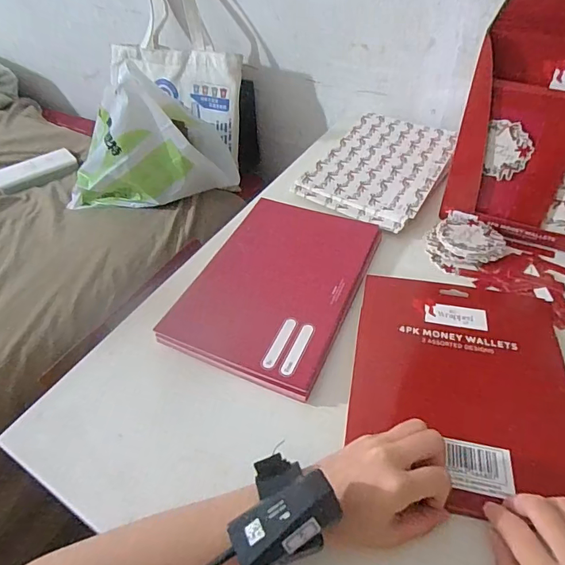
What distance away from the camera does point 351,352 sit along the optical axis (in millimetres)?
449

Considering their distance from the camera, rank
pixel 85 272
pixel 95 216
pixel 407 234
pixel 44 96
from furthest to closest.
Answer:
pixel 44 96
pixel 95 216
pixel 85 272
pixel 407 234

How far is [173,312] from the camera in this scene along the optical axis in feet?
1.594

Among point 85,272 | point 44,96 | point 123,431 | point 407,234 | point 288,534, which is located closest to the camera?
point 288,534

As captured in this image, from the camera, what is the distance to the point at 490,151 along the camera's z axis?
50.5cm

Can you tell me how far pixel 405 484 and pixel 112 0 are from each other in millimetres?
1130

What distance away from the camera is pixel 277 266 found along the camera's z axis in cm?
53.1

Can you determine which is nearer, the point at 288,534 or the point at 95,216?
the point at 288,534

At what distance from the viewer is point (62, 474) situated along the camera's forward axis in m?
0.388

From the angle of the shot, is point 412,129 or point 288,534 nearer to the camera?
point 288,534

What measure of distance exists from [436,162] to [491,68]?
22.0 cm

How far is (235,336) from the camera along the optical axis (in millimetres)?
460

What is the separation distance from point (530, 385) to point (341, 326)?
0.182 m

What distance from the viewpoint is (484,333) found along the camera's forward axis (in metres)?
0.455

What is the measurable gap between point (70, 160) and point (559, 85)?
37.94 inches

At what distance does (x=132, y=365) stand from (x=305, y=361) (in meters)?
0.176

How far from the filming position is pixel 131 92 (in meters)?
0.683

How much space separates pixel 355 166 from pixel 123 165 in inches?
16.22

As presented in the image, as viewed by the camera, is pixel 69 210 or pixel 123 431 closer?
pixel 123 431

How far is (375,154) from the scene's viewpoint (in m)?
0.687

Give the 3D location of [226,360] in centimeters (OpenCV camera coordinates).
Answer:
(-5.6, 7.7, 44.2)

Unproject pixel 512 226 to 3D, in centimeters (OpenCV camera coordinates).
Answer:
(29.7, -7.4, 56.3)

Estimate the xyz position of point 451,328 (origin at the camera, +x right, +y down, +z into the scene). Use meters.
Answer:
(0.176, 0.047, 0.461)
